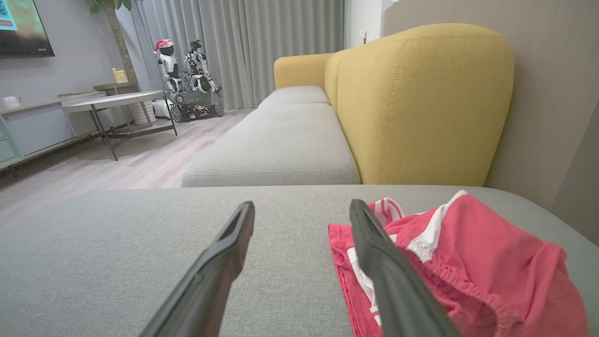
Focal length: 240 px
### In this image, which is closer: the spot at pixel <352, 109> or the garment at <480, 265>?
the garment at <480, 265>

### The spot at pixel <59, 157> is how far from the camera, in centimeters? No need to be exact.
216cm

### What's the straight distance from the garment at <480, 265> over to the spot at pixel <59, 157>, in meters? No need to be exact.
3.14m

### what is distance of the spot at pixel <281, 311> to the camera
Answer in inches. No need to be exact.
9in

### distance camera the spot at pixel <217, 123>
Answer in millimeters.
2957mm

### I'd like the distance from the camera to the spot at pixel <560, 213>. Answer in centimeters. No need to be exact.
44cm

